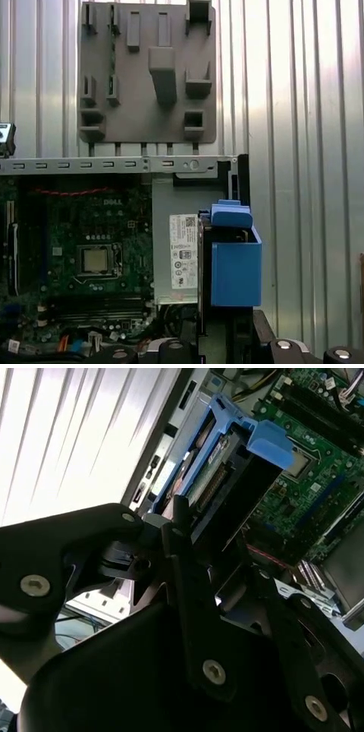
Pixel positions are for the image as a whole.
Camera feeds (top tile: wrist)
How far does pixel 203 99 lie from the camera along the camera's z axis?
0.51 metres

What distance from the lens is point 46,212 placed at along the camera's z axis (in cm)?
48.4

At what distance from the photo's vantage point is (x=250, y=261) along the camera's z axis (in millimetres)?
123

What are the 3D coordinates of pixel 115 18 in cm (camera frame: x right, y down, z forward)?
(-9.8, -24.0, 49.0)

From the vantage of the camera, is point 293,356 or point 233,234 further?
point 233,234

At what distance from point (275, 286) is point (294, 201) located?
0.446 ft

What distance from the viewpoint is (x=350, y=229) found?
49.8 cm

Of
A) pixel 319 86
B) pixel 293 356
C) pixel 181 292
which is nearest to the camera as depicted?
pixel 293 356

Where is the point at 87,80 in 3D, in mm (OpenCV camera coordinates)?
(-137, -149, 490)

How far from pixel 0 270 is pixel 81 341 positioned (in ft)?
0.51

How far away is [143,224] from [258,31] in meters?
0.36

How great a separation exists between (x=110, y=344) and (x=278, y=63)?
49.3 centimetres

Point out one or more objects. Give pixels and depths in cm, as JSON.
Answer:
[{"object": "disk", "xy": [236, 272], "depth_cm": 12.3}]

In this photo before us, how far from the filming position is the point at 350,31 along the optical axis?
519 millimetres

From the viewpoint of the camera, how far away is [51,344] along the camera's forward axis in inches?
18.15

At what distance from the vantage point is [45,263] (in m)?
0.48

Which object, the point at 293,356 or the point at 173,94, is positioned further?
the point at 173,94

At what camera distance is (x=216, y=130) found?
511 mm
